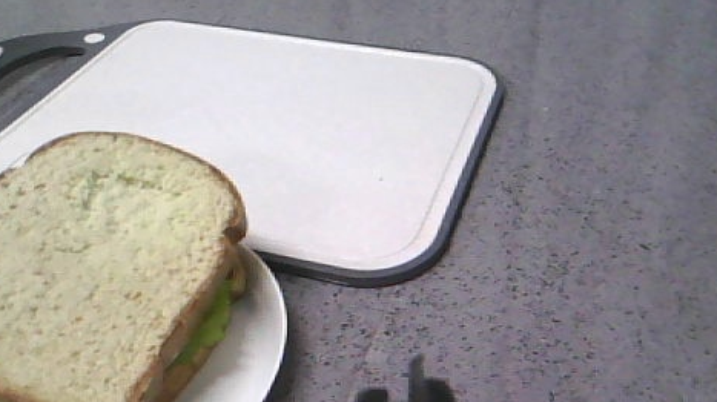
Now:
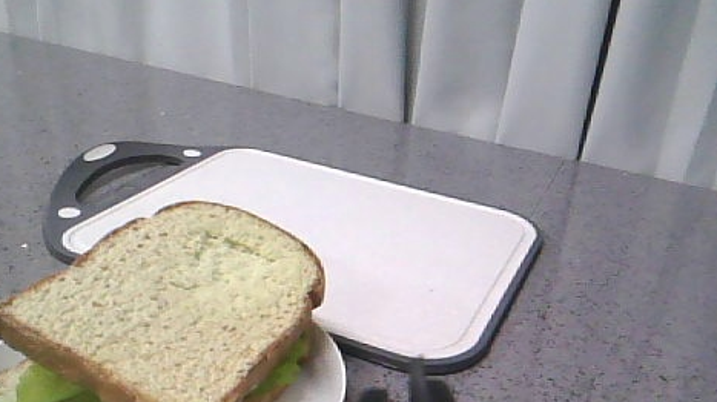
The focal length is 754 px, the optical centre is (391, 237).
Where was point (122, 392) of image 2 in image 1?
[13, 400]
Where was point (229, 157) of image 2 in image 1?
[138, 36]
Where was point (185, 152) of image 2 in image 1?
[86, 38]
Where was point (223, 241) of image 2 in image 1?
[116, 179]
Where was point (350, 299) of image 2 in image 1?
[289, 206]
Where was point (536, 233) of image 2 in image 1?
[496, 82]
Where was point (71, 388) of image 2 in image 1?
out of view
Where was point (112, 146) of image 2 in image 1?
out of view
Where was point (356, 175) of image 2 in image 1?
[287, 37]
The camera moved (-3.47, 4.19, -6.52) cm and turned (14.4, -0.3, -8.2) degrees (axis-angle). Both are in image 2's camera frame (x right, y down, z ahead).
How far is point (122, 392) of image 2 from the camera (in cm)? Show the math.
Match in image 1: (13, 400)
Lens distortion: small
With the camera's turn undone = (13, 400) rotated by (-14.4, 0.3, 8.2) degrees = (-48, 550)
Shift in x = -48 - 122 = -170 px
Pixels from centre = -48 - 391 = -439 px
Depth = (focal length · move right - pixels from centre · move ahead) / shift = (754 · (-3.47) - (-439) · (-6.52)) / (-170) = (-2616.38 - 2862.28) / (-170) = -5478.66 / (-170) = 32.2 cm
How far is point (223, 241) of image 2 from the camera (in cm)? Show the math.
Match in image 1: (116, 179)
Lens distortion: small
With the camera's turn undone = (116, 179) rotated by (-14.4, 0.3, 8.2) degrees = (116, 330)
Shift in x = 116 - 223 = -107 px
Pixels from centre = 116 - 391 = -275 px
Depth = (focal length · move right - pixels from centre · move ahead) / shift = (754 · (-3.47) - (-275) · (-6.52)) / (-107) = (-2616.38 - 1793) / (-107) = -4409.38 / (-107) = 41.2 cm
